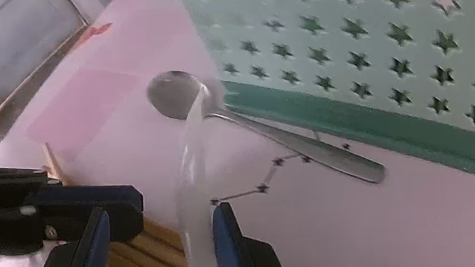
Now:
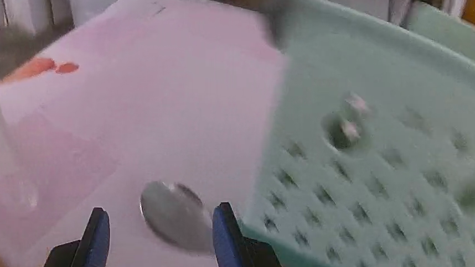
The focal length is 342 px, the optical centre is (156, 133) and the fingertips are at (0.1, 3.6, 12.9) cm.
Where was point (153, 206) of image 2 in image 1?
[158, 96]
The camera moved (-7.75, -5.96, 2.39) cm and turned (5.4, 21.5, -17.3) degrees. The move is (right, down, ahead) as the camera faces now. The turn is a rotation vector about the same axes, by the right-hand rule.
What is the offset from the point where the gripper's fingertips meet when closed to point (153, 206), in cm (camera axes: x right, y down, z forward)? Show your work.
In image 1: (158, 96)
Lens distortion: small
With the camera's turn undone = (158, 96) rotated by (-5.4, -21.5, 17.3) degrees = (33, 109)
Shift in x = 33 - 153 = -120 px
Pixels from centre = 33 - 156 = -123 px
Depth = (focal length * move right - pixels from centre * move ahead) / shift = (342 * (-7.75) - (-123) * 2.39) / (-120) = (-2650.5 - (-293.97)) / (-120) = -2356.53 / (-120) = 19.6 cm
Right of the camera = (x - centre x) * depth / focal length = (153 - 156) * 19.6 / 342 = -0.2 cm
Down from the camera = (y - centre y) * depth / focal length = (206 - 133) * 19.6 / 342 = 4.2 cm
Offset = (right, down, depth) - fingertips = (-0.2, 4.2, 19.6) - (0.1, 3.6, 12.9) = (-0.3, 0.6, 6.7) cm
Between the fingers? no
